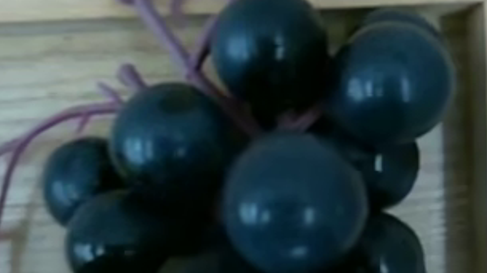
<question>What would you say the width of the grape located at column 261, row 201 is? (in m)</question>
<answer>around 0.020 meters</answer>
